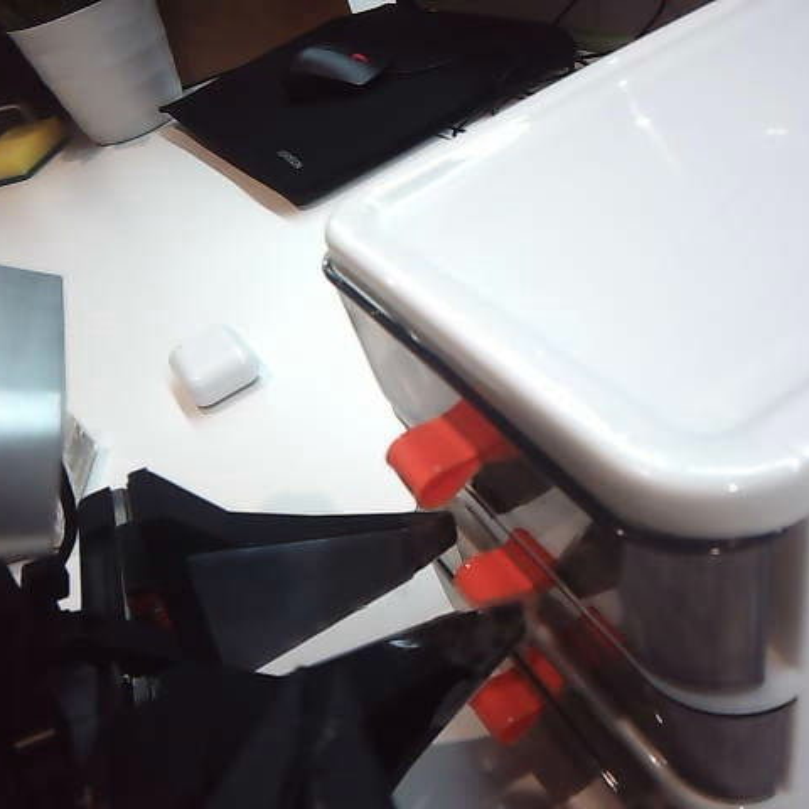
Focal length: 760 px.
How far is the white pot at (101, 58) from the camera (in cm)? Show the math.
Real span ≈ 13.4 cm
Edges: (52, 92), (169, 50)
Span in pixels = √((169 - 52)² + (92 - 50)²) = 124 px
Depth = focal length · real span / span in pixels = 760 · 13.4 / 124 = 82.1 cm
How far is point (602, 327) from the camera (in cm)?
12.8
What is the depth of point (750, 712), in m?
0.131
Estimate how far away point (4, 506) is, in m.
0.108
